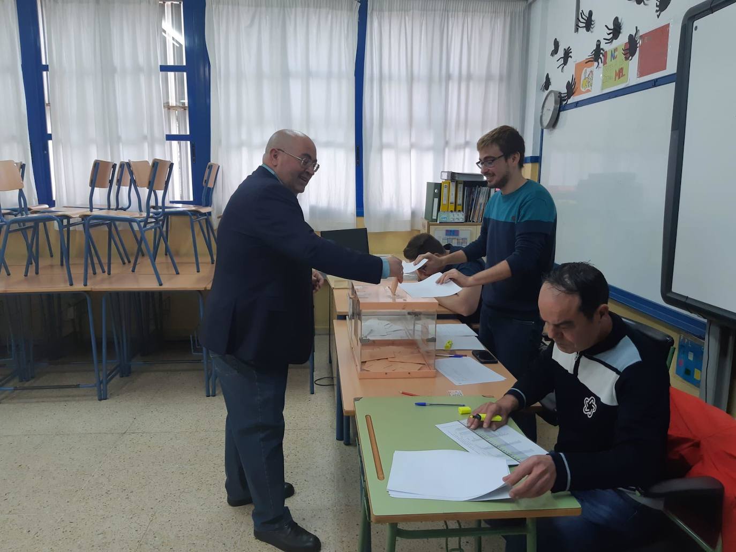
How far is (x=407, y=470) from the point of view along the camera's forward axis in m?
1.18

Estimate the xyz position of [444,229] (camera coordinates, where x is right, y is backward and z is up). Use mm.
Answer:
(626, -4234, 378)

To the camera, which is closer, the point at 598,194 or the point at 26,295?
the point at 598,194

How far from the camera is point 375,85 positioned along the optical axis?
437cm

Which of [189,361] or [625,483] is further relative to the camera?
[189,361]

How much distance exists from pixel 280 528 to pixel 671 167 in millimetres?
2068

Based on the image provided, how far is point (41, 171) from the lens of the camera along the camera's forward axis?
438 cm

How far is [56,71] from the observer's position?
4.14 m

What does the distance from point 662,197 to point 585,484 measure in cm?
182

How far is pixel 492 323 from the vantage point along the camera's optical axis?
226 centimetres

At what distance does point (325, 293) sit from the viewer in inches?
184

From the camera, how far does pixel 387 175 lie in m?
4.51

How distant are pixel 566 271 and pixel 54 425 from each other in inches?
121

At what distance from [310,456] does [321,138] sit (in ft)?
8.85

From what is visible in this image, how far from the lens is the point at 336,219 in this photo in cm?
450

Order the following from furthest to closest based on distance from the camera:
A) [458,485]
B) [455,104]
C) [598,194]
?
[455,104] → [598,194] → [458,485]

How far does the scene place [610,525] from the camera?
129cm

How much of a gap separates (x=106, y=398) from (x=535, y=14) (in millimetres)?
4376

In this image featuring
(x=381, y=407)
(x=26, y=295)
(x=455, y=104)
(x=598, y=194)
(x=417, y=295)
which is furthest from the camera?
(x=455, y=104)

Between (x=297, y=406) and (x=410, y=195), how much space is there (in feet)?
6.97

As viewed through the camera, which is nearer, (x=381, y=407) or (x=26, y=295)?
(x=381, y=407)

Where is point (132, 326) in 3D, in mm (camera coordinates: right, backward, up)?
(-2029, -4449, -434)

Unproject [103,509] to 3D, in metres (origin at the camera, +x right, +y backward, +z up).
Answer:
(-1.16, -2.26, -1.02)
